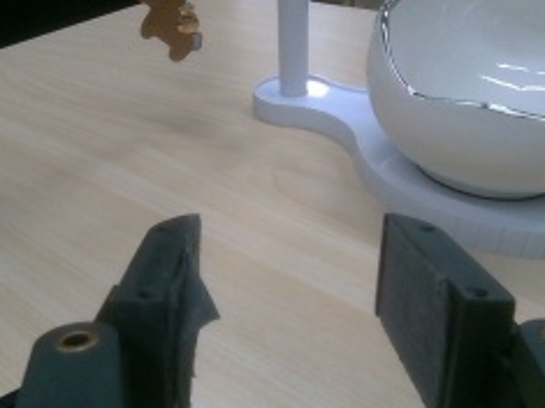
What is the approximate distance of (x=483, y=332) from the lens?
0.237ft

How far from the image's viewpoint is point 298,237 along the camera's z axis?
251mm

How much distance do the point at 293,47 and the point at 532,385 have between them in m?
0.304

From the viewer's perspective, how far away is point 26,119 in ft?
1.215

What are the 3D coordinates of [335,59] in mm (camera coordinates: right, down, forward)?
(54, -127, 451)

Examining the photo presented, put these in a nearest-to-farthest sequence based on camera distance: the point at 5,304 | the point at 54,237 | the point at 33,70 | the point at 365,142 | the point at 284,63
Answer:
1. the point at 5,304
2. the point at 54,237
3. the point at 365,142
4. the point at 284,63
5. the point at 33,70

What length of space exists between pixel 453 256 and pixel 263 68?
1.235 feet

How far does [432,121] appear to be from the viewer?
0.706 ft

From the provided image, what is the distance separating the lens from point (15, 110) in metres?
0.384

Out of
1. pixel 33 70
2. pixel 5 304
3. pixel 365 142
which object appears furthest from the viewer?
pixel 33 70

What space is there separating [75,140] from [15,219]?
9.0cm

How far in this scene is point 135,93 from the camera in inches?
15.82

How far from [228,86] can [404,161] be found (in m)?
0.182

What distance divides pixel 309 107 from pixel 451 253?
264mm

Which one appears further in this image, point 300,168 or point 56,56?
point 56,56

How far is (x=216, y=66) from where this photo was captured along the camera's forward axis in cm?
44.6

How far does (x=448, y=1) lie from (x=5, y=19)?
0.709 meters

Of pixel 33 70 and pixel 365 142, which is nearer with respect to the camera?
pixel 365 142

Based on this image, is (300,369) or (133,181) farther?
(133,181)

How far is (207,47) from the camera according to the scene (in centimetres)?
48.5

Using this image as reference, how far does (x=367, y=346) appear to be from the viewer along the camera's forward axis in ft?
0.647

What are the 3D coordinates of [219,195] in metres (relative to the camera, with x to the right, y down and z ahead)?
(-0.030, -0.004, 0.283)

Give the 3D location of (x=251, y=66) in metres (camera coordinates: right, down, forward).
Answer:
(-0.019, -0.120, 0.444)
